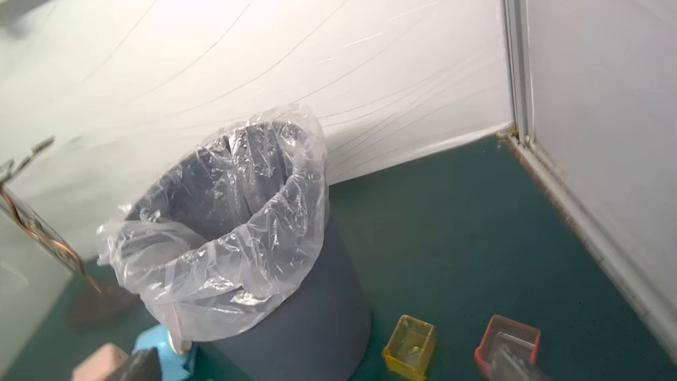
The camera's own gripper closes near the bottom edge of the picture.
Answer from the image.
**How far does the arm still need to advance before the fingertips are even with the red tray located at (x=508, y=340)?
A. 362 millimeters
B. 225 millimeters**
B. 225 millimeters

**Sideways, where's the red tray located at (x=508, y=340) compared to the fingertips?
A. right: 224 millimeters
B. left: 224 millimeters**
A. right: 224 millimeters

